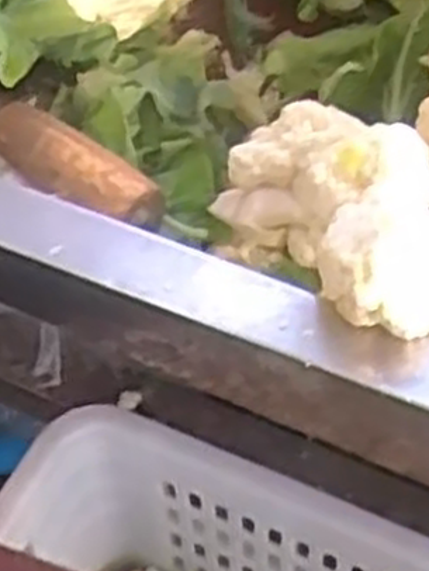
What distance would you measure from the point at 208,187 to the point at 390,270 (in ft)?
0.446

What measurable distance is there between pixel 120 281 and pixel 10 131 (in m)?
0.123

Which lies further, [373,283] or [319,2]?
[319,2]

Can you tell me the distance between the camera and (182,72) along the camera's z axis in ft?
1.733

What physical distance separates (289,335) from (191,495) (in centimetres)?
25.3

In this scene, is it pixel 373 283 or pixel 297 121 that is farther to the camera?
pixel 297 121

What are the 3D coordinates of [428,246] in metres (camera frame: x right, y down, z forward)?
(0.079, -0.014, 0.383)

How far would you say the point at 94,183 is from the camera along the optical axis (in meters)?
0.453

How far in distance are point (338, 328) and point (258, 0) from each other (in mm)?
207

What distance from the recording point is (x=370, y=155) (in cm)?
39.6

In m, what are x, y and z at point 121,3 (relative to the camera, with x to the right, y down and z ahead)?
(-0.044, -0.131, 0.487)

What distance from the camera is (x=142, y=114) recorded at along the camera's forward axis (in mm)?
497

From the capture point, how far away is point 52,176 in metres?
0.461

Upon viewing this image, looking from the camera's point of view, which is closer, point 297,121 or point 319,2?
point 297,121

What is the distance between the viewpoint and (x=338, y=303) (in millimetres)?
385

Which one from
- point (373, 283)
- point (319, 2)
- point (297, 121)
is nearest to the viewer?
point (373, 283)

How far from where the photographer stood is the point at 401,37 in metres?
0.498

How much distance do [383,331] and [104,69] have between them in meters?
0.199

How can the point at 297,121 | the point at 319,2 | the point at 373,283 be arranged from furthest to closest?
the point at 319,2
the point at 297,121
the point at 373,283

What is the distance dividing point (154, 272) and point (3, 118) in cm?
13.1

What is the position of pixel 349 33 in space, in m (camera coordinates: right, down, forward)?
(0.068, -0.128, 0.522)

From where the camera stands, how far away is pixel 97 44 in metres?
0.484

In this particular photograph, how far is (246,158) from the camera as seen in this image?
1.496 ft
